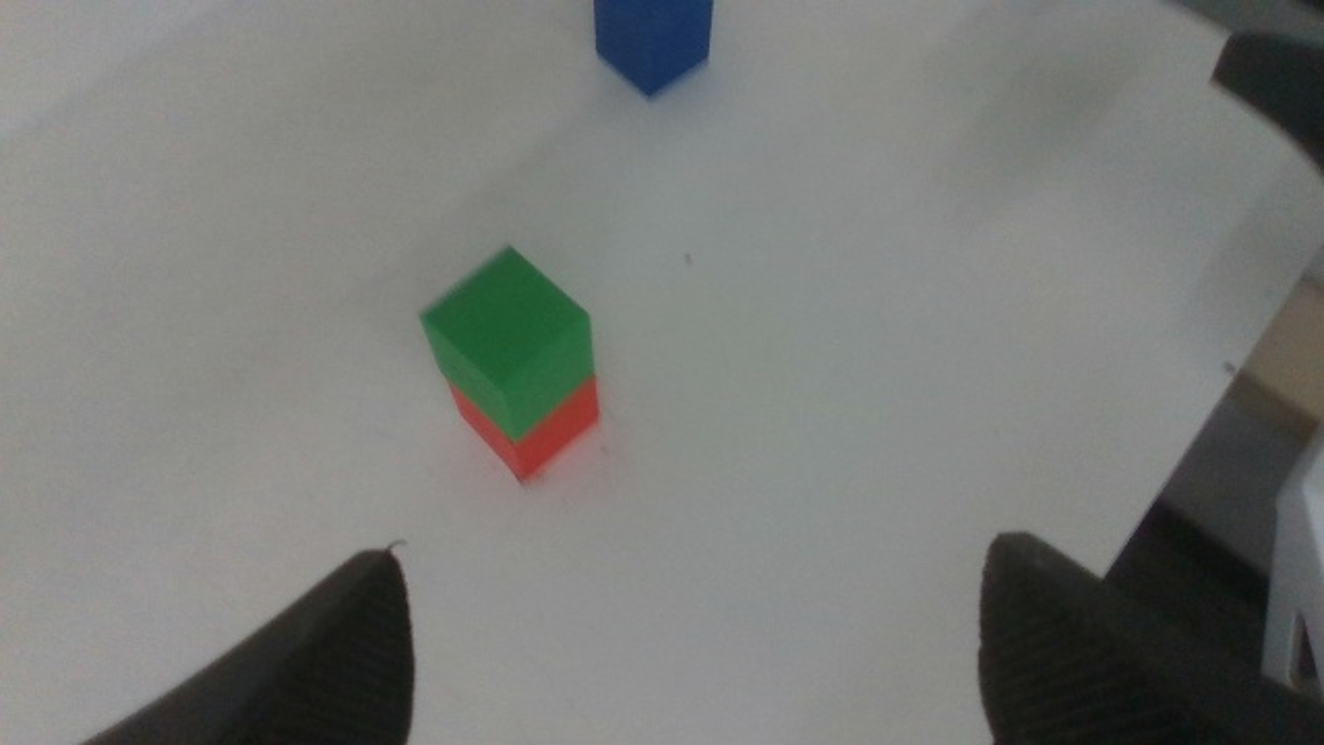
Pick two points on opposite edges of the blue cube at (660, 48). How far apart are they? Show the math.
True span ≈ 6.7 cm
Endpoints: (596, 48), (708, 48)
Span in pixels = 708 - 596 = 112 px
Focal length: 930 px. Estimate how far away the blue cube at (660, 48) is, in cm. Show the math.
Depth = focal length × true span / span in pixels = 930 × 6.7 / 112 = 55.6 cm
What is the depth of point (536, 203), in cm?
53.1
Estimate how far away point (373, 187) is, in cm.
53.6
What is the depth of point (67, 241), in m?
0.517
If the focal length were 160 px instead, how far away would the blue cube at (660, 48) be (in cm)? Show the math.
Depth = focal length × true span / span in pixels = 160 × 6.7 / 112 = 9.6 cm
